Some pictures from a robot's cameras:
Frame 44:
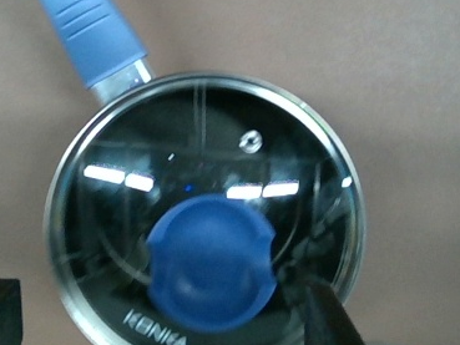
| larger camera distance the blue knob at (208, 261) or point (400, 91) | point (400, 91) |
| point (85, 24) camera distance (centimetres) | 23.7 |
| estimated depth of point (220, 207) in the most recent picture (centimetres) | 21.8 |
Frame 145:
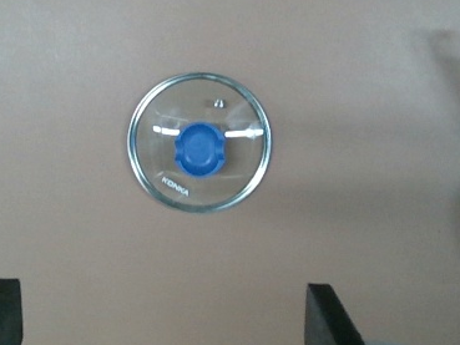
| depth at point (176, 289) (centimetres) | 62.1 |
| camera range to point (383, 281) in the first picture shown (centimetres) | 37.4 |
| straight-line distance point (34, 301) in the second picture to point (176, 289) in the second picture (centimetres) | 18.0 |
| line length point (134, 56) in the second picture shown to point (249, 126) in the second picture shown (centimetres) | 16.4 |
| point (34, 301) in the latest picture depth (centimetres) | 60.9 |
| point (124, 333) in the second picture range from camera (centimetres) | 62.6 |
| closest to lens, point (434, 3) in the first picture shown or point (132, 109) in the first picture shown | point (132, 109) in the first picture shown |
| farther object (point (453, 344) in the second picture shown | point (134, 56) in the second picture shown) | point (453, 344) in the second picture shown |
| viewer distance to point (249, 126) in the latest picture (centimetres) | 59.2 |
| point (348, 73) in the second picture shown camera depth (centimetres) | 59.0 |
